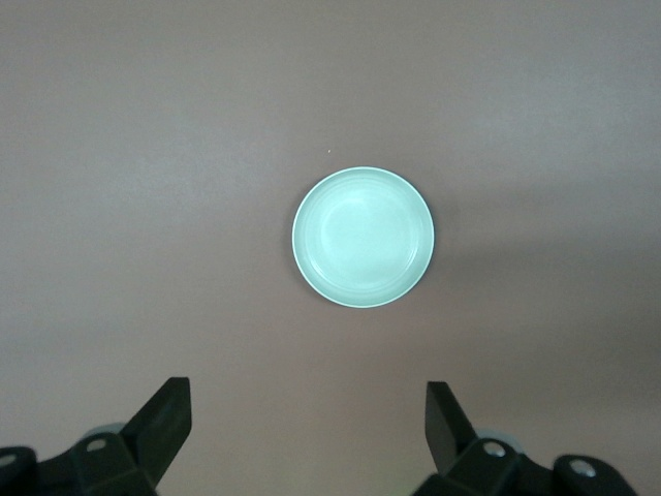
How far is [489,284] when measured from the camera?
0.537 meters

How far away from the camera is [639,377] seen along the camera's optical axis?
55.2 centimetres

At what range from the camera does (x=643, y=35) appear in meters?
0.482

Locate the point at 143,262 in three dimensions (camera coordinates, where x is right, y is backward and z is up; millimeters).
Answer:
(-263, -551, -13)

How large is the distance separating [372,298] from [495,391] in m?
0.222

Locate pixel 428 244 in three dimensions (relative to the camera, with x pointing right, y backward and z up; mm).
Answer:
(122, -517, 12)

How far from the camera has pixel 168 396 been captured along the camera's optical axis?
0.126 metres

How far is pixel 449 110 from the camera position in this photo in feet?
1.654

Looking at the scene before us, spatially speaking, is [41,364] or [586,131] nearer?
[586,131]

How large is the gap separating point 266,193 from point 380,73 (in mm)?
210

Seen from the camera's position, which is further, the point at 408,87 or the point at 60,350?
the point at 60,350

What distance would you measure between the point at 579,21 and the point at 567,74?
0.203 feet

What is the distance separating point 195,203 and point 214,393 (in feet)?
0.896

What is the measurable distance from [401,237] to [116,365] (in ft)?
1.465

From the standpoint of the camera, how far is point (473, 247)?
1.738 ft

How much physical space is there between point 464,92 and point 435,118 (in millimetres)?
46

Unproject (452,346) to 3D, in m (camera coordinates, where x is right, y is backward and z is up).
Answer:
(0.165, -0.553, -0.129)

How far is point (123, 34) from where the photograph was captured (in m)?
0.504

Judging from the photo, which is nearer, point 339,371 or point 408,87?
point 408,87

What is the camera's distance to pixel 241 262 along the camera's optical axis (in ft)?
1.796

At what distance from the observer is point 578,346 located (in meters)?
0.548
